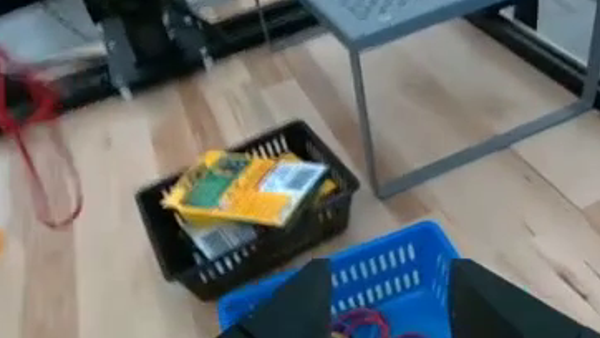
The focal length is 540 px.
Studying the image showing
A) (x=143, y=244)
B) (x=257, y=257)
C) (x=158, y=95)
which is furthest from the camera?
(x=158, y=95)

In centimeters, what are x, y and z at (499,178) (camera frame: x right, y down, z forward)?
(17.2, 0.8, 44.9)

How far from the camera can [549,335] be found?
6.8cm

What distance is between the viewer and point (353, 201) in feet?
1.529

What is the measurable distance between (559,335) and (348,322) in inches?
12.16

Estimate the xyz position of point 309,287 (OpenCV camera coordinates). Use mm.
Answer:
(2, 20, 88)

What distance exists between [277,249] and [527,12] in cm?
44.5

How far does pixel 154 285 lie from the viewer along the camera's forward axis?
44.3 centimetres

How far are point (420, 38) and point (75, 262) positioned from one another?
1.478ft

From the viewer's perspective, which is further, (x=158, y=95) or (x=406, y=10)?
(x=158, y=95)

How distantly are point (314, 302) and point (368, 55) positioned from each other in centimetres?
58.8

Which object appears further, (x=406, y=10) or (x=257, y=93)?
(x=257, y=93)

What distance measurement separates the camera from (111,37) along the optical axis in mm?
729

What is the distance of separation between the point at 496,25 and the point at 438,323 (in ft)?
1.286

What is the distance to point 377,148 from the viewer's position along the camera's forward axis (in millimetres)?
513

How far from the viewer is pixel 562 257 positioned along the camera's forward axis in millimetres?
376

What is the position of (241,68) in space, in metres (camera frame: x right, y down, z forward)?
(-0.072, -0.124, 0.681)

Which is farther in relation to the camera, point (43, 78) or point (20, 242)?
point (43, 78)

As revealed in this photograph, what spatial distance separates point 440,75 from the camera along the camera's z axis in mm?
583

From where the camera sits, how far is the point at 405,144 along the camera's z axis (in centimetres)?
50.7

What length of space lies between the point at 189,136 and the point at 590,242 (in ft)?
1.332

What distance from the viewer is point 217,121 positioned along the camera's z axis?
605 millimetres

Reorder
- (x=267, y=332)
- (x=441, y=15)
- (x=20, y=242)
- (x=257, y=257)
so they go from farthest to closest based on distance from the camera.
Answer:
(x=20, y=242), (x=257, y=257), (x=441, y=15), (x=267, y=332)
